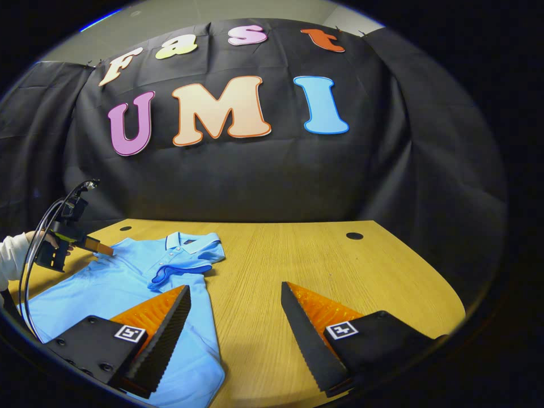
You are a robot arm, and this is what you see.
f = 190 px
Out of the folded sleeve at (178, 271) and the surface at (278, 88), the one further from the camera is the surface at (278, 88).
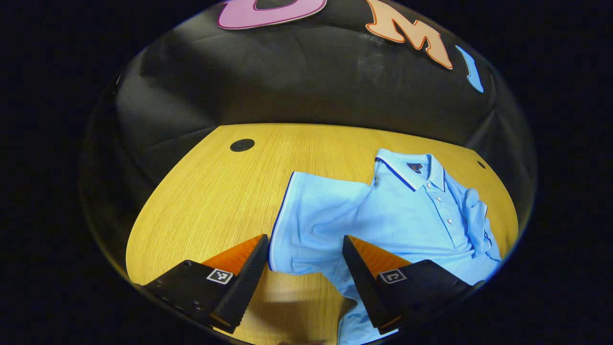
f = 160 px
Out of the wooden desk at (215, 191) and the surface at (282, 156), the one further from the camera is the surface at (282, 156).
